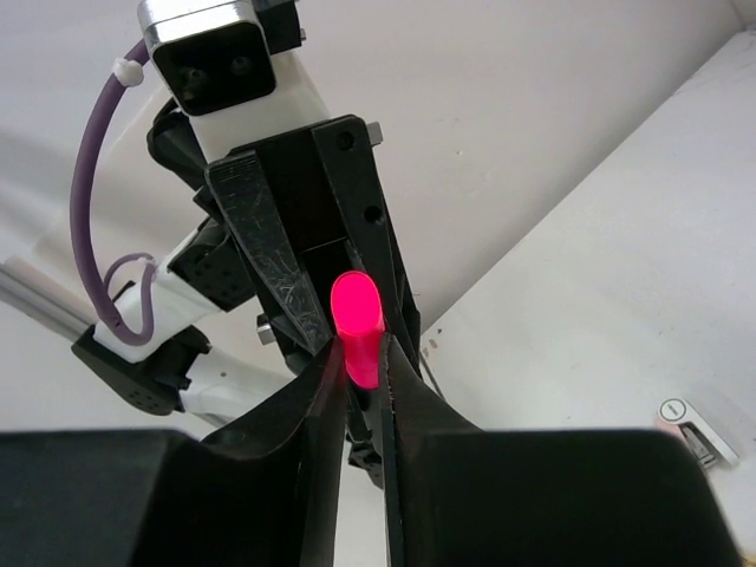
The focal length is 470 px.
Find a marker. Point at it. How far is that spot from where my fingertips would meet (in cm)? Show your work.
Where the fingertips would meet: pixel (363, 347), depth ≈ 14.9 cm
Marker: pixel (356, 298), depth ≈ 14.2 cm
Forward = object depth - fingertip depth = 14.2 - 14.9 = -0.7 cm
Right of the fingertips ≈ -0.2 cm
Down from the fingertips ≈ -1.6 cm
Total distance = √(forward² + right² + down²) = √((-0.7)² + (-0.2)² + (-1.6)²) = 1.8 cm
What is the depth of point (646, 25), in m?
0.711
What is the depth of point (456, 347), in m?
0.712
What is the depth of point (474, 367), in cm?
65.3
